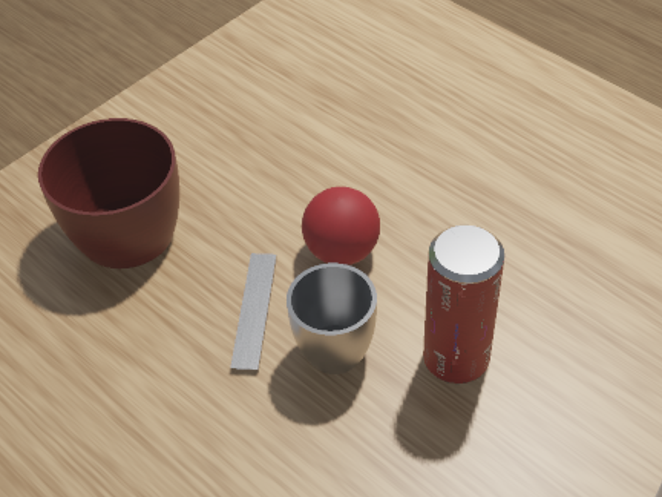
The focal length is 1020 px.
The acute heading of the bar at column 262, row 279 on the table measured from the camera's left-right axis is 85 deg.
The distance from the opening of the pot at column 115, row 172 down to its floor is 8 centimeters.
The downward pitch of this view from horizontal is 49 deg.
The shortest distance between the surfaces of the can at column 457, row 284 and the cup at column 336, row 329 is 4 centimeters.
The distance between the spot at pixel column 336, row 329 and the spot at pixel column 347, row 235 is 8 centimeters.
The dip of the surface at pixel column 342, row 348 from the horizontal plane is 86 deg.
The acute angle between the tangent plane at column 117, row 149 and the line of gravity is 7 deg.
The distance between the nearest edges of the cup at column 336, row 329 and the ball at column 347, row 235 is 4 centimeters.
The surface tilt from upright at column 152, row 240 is 12 deg.
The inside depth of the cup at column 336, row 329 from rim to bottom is 6 centimeters.
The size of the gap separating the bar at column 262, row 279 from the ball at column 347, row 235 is 3 centimeters.
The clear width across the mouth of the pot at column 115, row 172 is 11 centimeters.
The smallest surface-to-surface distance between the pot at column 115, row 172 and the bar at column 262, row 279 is 7 centimeters.
